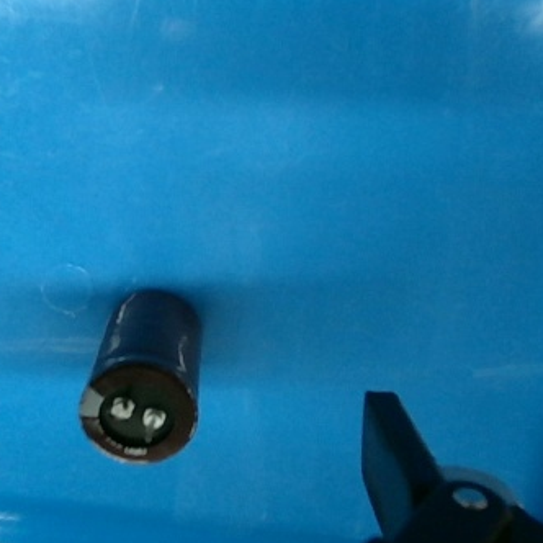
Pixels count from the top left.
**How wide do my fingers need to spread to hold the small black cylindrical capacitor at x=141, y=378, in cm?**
Just about 2.7 cm.

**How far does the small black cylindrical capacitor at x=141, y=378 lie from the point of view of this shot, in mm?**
156 mm or so.

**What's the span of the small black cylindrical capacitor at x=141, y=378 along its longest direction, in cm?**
It's 4.9 cm long.

